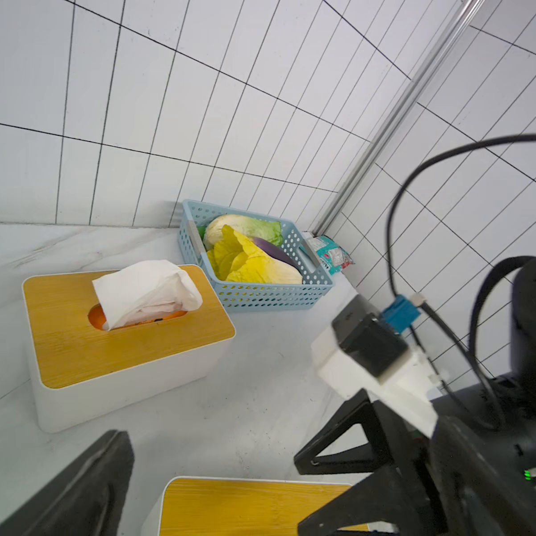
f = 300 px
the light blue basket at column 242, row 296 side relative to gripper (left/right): left
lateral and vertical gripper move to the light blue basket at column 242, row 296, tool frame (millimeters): left: 38 / down: 188
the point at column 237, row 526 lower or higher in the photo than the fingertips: lower
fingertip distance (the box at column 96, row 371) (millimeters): 250
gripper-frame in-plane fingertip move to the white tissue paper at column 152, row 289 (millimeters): left: 117 / down: 72
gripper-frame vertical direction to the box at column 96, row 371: down
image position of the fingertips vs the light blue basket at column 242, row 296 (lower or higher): lower
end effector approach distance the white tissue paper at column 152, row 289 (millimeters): 210
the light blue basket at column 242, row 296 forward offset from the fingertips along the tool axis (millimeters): 384
